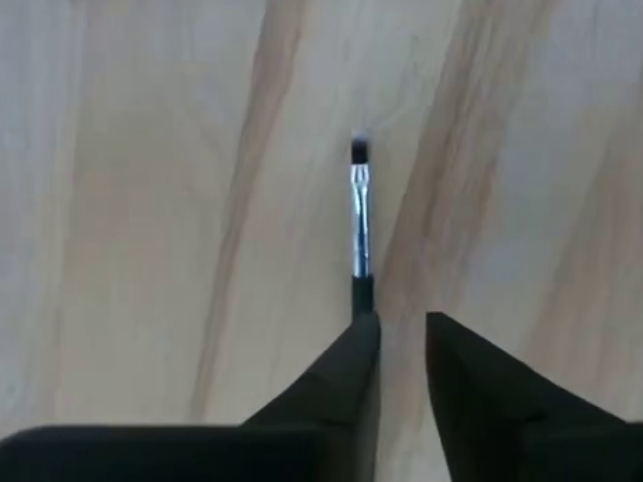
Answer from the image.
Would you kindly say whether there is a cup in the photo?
No, there is no cup in the photo.

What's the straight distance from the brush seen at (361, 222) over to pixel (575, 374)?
approx 79 mm

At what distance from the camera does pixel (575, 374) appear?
Somewhere near 129 mm.

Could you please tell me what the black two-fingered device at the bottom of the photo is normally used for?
Grasping and picking up objects

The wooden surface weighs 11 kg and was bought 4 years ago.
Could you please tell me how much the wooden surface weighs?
11 kg

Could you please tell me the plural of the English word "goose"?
Geese

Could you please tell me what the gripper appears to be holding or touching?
A thin brush

